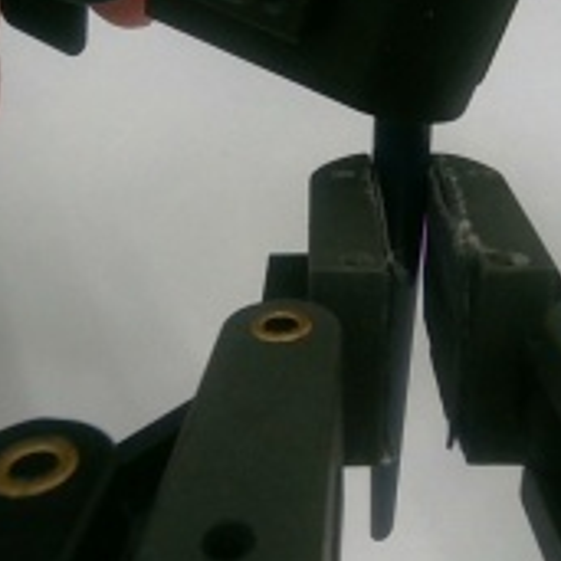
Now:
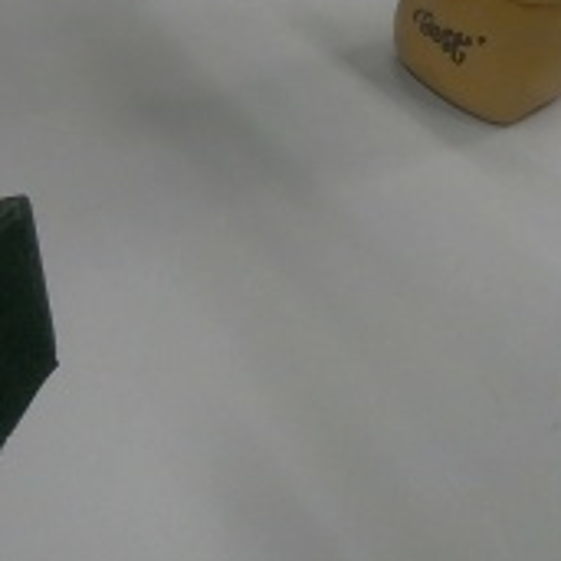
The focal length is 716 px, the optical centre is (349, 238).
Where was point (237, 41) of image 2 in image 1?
[555, 197]
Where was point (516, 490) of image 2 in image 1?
out of view
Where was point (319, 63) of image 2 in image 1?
out of view
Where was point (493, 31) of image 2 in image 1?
out of view
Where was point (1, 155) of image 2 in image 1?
hidden
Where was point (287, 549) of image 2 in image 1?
out of view
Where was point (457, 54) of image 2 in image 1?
out of view
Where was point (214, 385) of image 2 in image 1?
out of view
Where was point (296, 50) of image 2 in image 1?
out of view
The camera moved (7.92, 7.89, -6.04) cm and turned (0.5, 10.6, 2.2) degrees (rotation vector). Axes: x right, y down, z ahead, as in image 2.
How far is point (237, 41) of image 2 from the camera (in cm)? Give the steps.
Match in image 1: (555, 197)
Lens distortion: small
Corrected for the turn = (555, 197) rotated by (-0.5, -10.6, -2.2) degrees = (416, 199)
Parallax in x = 416 − 237 = 179 px
Pixels from centre = 416 − 349 = 67 px
Depth = (focal length × move right − pixels from centre × move ahead) ÷ parallax = (716 × 7.92 − 67 × (-6.04)) ÷ 179 = (5670.72 − (-404.68)) ÷ 179 = 6075.4 ÷ 179 = 33.9 cm
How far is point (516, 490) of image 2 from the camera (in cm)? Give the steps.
Match in image 1: out of view, so can't triangulate
Depth by eye ≈ 19.6 cm
